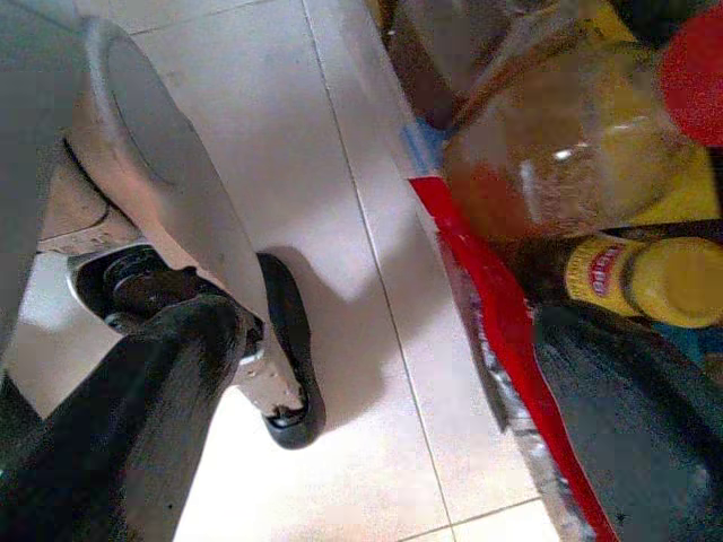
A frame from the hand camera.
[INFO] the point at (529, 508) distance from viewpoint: 60.1 centimeters.
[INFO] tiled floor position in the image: (338, 169)
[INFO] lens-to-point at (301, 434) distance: 55.1 centimeters.
